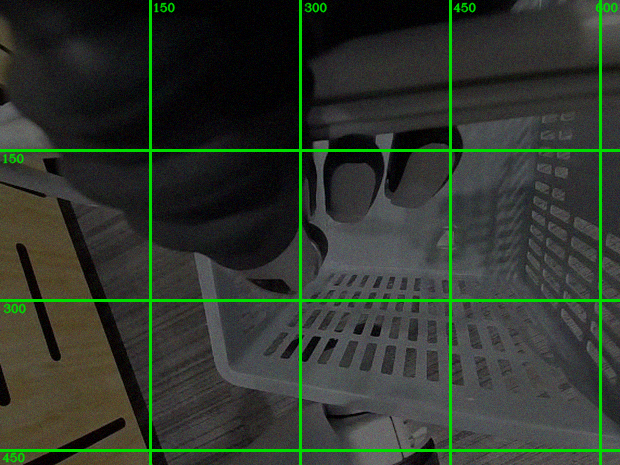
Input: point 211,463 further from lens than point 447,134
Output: Yes.
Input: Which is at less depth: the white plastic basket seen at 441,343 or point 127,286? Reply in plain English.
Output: Should be the white plastic basket seen at 441,343.
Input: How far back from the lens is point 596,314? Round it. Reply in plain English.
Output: It's 21 centimeters away.
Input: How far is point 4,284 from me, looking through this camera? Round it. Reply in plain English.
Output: I'd say 52 centimeters.
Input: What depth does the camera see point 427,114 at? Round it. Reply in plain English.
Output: 6 centimeters from the camera.
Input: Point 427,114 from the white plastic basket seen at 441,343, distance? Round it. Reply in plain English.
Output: About 21 centimeters.
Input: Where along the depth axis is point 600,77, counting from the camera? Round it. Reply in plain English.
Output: That's 5 centimeters.
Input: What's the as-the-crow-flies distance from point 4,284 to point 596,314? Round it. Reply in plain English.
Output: 76 centimeters
